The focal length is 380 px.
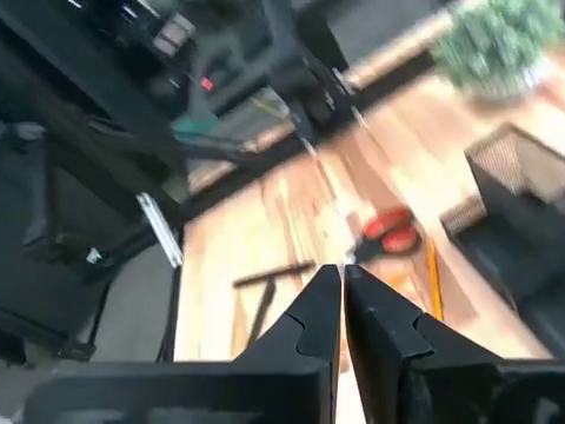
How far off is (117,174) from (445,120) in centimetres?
57.8

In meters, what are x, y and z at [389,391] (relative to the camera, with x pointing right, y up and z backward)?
(0.019, -0.031, -0.066)

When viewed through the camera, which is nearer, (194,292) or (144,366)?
(144,366)

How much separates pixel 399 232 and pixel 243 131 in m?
0.55

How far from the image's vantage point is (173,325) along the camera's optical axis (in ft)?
2.03

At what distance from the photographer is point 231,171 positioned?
0.80 meters

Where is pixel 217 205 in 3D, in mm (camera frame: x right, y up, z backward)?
(-131, 13, -787)

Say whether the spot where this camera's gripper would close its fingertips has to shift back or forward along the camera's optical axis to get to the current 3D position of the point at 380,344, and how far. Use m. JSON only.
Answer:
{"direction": "back", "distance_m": 0.039}

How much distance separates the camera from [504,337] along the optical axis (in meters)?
0.33

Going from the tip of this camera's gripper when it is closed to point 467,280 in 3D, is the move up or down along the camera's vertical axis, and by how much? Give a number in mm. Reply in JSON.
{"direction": "down", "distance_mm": 54}

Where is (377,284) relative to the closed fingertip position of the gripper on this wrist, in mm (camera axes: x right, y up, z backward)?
(4, 1, 19)

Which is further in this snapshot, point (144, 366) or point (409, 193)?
point (409, 193)

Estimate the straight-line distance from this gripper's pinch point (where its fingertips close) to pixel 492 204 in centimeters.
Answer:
35.0

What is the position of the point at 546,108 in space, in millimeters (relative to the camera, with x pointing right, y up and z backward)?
(348, 136, -476)

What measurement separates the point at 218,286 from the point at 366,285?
55.3cm

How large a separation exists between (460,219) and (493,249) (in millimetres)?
59

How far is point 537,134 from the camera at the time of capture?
459mm

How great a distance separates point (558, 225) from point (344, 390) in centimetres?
25.8

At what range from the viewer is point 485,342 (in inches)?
13.41

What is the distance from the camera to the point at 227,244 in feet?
2.23

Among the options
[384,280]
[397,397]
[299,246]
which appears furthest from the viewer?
[299,246]

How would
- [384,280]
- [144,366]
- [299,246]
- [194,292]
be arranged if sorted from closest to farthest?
[144,366] < [384,280] < [299,246] < [194,292]

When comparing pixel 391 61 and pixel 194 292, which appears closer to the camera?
pixel 194 292

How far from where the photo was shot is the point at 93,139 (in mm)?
692

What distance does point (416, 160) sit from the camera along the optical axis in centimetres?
54.9

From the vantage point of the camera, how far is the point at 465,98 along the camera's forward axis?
57.7 centimetres

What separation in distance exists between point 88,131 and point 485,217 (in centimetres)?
64.3
